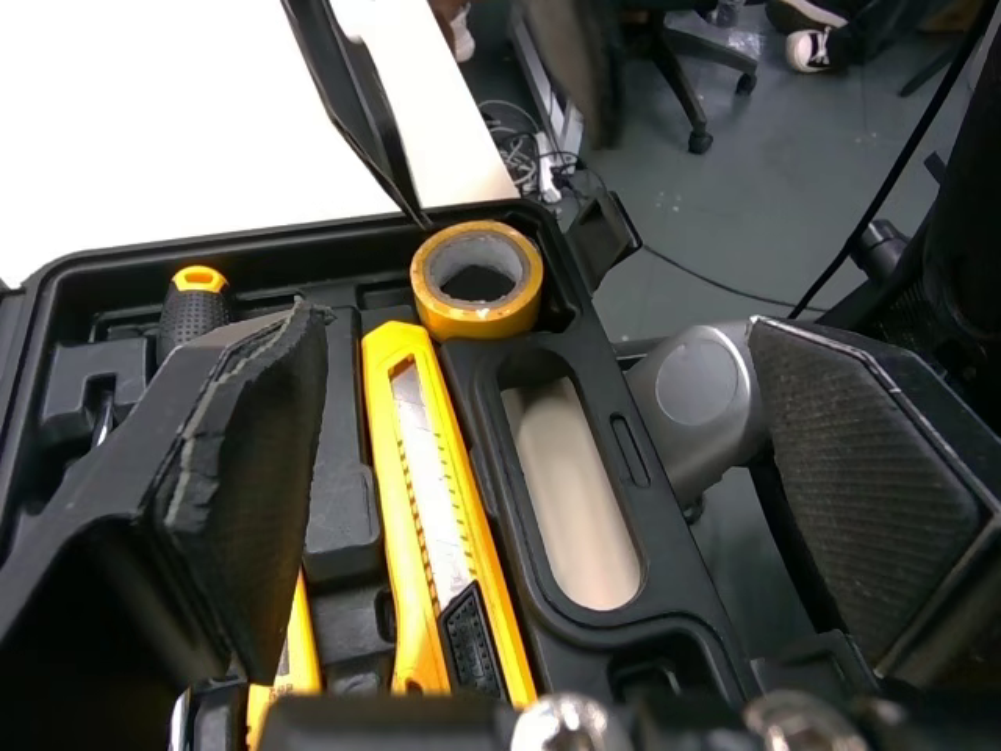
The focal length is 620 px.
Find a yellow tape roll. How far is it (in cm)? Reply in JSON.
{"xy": [477, 269], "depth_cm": 24.1}
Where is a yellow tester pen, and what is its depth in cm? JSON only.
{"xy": [457, 626], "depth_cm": 16.9}
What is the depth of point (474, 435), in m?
0.206
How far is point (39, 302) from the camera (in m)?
0.216
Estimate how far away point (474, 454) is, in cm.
20.2
